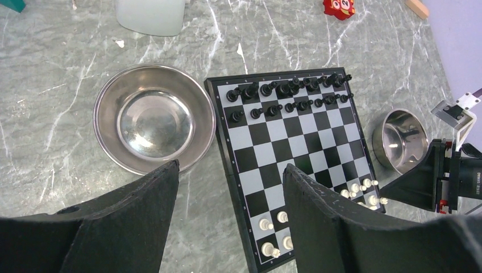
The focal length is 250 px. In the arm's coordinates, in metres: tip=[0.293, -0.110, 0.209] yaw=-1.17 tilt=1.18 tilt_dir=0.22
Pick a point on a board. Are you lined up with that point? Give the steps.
Board: pixel (312, 139)
Where the gripper would land if lowered vertically: (175, 185)
Offset right in the image ≈ 0.213 m
Offset up in the image ≈ 0.081 m
Image right, in the arm's axes = (cos(yaw), sin(yaw)) = (cos(-1.17), sin(-1.17)) = (0.390, -0.921)
Image up, in the arm's axes = (-sin(yaw), cos(yaw)) = (0.921, 0.390)
Move = offset right × image right + offset up × image up = 0.213 × (0.390, -0.921) + 0.081 × (0.921, 0.390) = (0.158, -0.165) m
New position = tip + move = (0.293, -0.110) + (0.158, -0.165) = (0.451, -0.275) m
Distance to move = √(0.158² + (-0.165)²) = 0.228 m
Lined up (within 0.02 m)? 0.228 ≥ 0.02, so no
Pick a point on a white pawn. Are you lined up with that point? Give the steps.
White pawn: pixel (268, 250)
Where the gripper would land if lowered vertically: (175, 185)
Offset right in the image ≈ 0.127 m
Offset up in the image ≈ -0.085 m
Image right, in the arm's axes = (cos(yaw), sin(yaw)) = (cos(-1.17), sin(-1.17)) = (0.390, -0.921)
Image up, in the arm's axes = (-sin(yaw), cos(yaw)) = (0.921, 0.390)
Move = offset right × image right + offset up × image up = 0.127 × (0.390, -0.921) + (-0.085) × (0.921, 0.390) = (-0.029, -0.150) m
New position = tip + move = (0.293, -0.110) + (-0.029, -0.150) = (0.264, -0.260) m
Distance to move = √((-0.029)² + (-0.150)²) = 0.153 m
Lined up (within 0.02 m)? 0.153 ≥ 0.02, so no
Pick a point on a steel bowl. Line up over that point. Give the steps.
Steel bowl: pixel (154, 119)
Where the gripper would land if lowered vertically: (175, 185)
Offset right in the image ≈ -0.035 m
Offset up in the image ≈ 0.084 m
Image right, in the arm's axes = (cos(yaw), sin(yaw)) = (cos(-1.17), sin(-1.17)) = (0.390, -0.921)
Image up, in the arm's axes = (-sin(yaw), cos(yaw)) = (0.921, 0.390)
Move = offset right × image right + offset up × image up = -0.035 × (0.390, -0.921) + 0.084 × (0.921, 0.390) = (0.064, 0.065) m
New position = tip + move = (0.293, -0.110) + (0.064, 0.065) = (0.357, -0.045) m
Distance to move = √(0.064² + 0.065²) = 0.091 m
Lined up already (within 0.02 m)? 0.091 ≥ 0.02, so no
